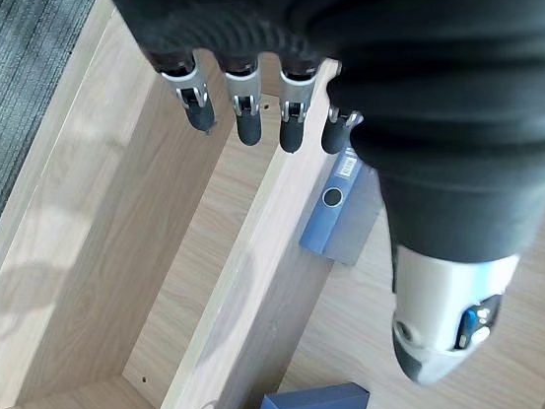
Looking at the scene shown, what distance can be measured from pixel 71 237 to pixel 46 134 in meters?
0.18

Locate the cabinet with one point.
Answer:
(96,269)

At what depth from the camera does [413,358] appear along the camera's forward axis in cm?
8.7

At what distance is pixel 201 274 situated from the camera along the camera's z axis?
2.149 feet

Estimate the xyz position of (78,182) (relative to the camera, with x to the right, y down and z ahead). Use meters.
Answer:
(-0.338, -0.037, 0.540)

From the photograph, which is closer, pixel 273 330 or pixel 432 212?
pixel 432 212

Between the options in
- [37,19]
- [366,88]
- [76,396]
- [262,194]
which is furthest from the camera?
[76,396]

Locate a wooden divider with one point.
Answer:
(242, 307)

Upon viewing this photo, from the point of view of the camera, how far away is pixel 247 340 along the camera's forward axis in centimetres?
38.0

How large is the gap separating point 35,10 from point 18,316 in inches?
19.27

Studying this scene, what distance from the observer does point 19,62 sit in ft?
1.57

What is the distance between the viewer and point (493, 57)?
0.04 m

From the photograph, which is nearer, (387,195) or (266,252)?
(387,195)

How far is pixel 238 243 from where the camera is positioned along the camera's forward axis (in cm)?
30.4

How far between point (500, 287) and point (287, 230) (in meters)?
0.30

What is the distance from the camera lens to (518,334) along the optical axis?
0.44 metres

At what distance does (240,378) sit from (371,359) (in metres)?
0.26

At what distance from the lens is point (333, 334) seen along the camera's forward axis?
1.866 ft

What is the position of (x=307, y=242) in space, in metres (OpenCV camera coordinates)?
(0.047, 0.051, 0.406)
